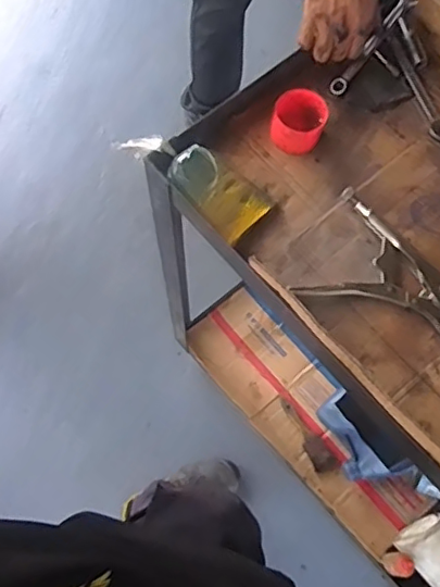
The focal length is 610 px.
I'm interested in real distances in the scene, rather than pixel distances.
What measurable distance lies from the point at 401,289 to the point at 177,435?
0.92 metres

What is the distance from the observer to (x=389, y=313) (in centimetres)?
72.6

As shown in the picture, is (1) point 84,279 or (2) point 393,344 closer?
(2) point 393,344

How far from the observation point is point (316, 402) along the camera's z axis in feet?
4.75

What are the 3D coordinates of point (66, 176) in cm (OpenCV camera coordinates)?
(-44.3, -33.8, 174.8)

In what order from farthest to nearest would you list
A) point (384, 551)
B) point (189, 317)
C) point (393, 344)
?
point (189, 317) → point (384, 551) → point (393, 344)

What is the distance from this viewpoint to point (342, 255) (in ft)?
2.46

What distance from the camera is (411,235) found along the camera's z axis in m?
0.76

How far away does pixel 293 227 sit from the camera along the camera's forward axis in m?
0.77

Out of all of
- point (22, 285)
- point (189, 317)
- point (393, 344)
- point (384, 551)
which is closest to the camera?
point (393, 344)

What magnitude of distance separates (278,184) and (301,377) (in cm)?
77.5

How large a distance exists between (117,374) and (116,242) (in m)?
0.36

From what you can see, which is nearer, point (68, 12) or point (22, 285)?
point (22, 285)

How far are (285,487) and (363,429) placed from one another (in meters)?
0.27

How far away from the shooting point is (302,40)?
815 millimetres

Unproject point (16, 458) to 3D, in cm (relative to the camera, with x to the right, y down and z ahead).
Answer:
(-50.9, 41.2, 150.3)

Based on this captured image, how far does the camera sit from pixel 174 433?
151.3 centimetres

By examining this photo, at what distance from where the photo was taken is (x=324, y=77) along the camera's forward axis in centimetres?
84.2

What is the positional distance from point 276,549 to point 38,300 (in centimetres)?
86.7

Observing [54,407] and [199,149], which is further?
[54,407]

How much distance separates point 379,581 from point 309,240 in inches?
37.22

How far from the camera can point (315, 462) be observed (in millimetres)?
1387

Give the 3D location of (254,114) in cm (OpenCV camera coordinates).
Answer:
(4.7, -24.2, 83.2)
